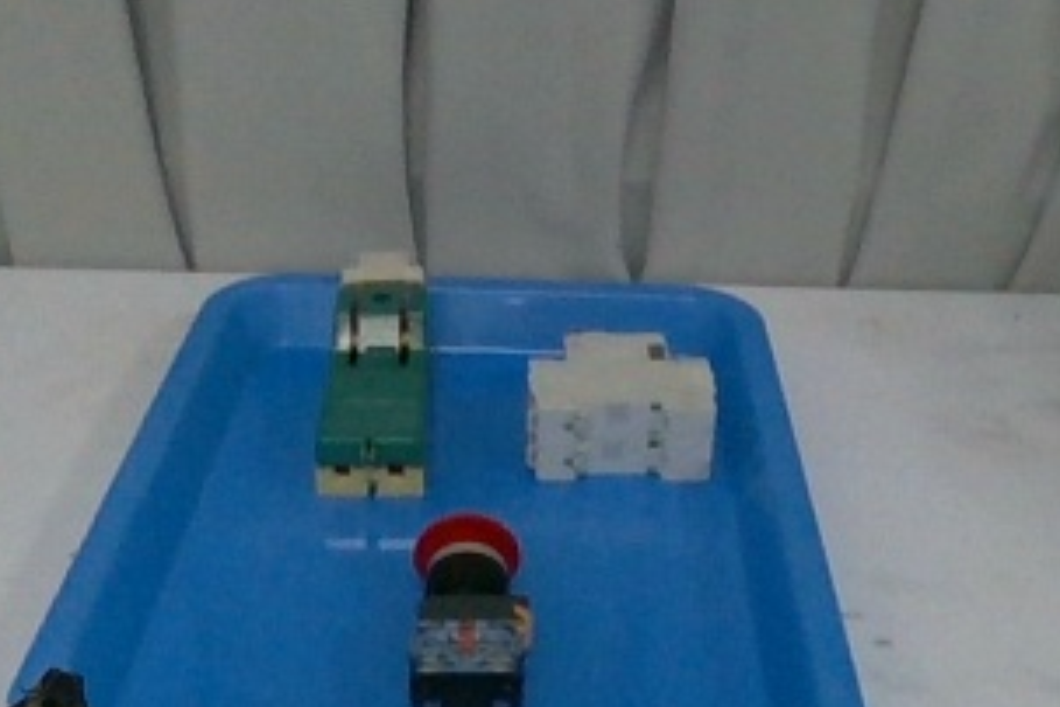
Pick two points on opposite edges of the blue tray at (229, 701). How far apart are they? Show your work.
Physical size ≈ 26.4 cm
Opposite edges: (94, 526), (825, 551)
Apparent size = sqrt((825 - 94)^2 + (551 - 526)^2) = 731 px
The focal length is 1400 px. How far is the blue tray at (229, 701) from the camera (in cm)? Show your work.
Depth = focal length * physical size / apparent size = 1400 * 26.4 / 731 = 50.6 cm
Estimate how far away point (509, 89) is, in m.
0.675
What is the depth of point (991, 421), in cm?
63.8
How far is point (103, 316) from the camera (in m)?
0.709
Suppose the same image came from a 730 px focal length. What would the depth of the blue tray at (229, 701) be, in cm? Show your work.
Depth = focal length * physical size / apparent size = 730 * 26.4 / 731 = 26.4 cm
